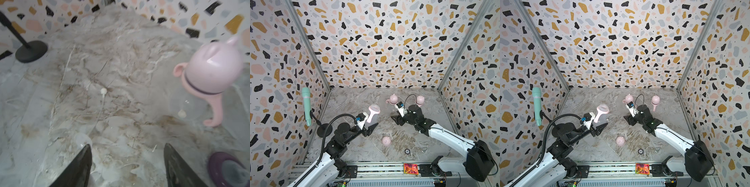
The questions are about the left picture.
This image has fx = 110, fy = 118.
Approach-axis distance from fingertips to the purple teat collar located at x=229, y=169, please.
6.3 centimeters.
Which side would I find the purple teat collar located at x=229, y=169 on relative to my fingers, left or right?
Right.
